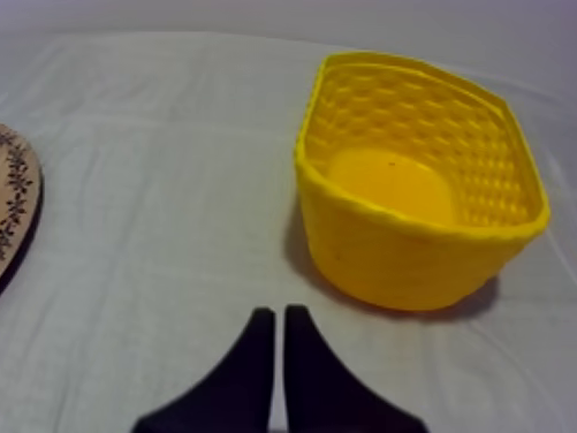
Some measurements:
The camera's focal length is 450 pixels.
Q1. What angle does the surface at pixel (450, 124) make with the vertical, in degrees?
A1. Approx. 8°.

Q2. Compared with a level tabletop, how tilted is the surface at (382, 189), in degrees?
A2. Approx. 0°.

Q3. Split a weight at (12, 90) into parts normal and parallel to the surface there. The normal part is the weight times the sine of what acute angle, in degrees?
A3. Approx. 90°.

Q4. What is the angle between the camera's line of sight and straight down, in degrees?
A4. Approx. 44°.

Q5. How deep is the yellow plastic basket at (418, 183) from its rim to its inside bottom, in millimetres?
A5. Approx. 100 mm.

